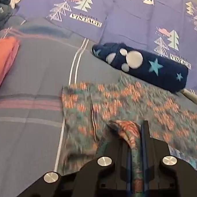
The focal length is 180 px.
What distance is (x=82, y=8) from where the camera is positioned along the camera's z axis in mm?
878

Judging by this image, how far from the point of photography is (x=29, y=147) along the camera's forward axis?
260 mm

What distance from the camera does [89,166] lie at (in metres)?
0.078

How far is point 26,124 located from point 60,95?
4.03 inches

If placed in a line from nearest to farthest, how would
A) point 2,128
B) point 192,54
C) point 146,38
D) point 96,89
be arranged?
point 2,128, point 96,89, point 146,38, point 192,54

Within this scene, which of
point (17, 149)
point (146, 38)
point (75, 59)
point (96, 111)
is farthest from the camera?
point (146, 38)

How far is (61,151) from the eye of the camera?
10.37 inches

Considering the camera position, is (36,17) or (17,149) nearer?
(17,149)

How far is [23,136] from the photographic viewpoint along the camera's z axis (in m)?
0.276

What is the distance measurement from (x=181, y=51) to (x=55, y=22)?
29.56 inches

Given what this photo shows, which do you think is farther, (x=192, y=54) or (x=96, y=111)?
(x=192, y=54)

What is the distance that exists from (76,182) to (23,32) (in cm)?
65.2

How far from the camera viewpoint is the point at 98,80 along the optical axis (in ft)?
1.453

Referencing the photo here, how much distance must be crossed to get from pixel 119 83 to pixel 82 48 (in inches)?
10.59

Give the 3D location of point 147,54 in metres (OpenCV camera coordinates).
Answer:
(0.174, -0.158, 0.609)

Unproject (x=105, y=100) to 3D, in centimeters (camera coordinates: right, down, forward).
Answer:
(1.6, 0.3, 38.5)

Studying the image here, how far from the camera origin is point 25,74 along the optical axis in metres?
0.436

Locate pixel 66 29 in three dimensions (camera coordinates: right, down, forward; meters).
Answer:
(-0.147, -0.289, 0.711)

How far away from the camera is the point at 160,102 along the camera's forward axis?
18.60 inches

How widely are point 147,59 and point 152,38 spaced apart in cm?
39.2

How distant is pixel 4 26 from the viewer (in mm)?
616

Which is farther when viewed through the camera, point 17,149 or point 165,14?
point 165,14

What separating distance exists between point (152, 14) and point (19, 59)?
87.1cm
